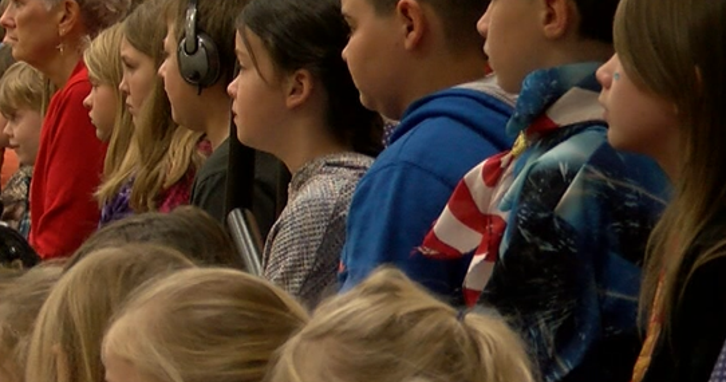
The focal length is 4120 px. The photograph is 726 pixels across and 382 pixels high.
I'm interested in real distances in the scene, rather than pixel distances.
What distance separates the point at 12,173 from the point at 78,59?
1.45 meters

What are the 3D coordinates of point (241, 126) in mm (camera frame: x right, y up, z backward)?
(-197, 104, -6687)

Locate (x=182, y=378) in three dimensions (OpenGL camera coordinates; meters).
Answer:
(-0.21, -0.21, -4.69)

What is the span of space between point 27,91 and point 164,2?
2372mm

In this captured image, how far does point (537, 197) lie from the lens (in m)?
4.72

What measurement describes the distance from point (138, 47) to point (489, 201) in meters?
3.23

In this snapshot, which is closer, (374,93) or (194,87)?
(374,93)

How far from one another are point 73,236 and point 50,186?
7.7 inches

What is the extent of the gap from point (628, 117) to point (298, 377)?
0.55m

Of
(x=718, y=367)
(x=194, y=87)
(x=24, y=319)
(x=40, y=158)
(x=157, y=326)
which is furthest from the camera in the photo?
(x=40, y=158)

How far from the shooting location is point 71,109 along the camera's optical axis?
917 cm

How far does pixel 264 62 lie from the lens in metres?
6.66

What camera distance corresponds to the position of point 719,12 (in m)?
4.37

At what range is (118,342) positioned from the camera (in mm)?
4782

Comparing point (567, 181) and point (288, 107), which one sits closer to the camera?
point (567, 181)

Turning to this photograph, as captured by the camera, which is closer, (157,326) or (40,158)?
(157,326)

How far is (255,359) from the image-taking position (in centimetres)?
475

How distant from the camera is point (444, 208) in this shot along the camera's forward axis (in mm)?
5396

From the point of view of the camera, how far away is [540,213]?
469 cm

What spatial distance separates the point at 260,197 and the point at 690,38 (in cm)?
307

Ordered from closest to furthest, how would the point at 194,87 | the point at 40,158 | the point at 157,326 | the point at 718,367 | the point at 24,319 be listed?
the point at 718,367, the point at 157,326, the point at 24,319, the point at 194,87, the point at 40,158

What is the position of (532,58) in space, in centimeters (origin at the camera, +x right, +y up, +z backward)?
(22, 17, -534)

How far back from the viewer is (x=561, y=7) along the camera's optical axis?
5304 millimetres
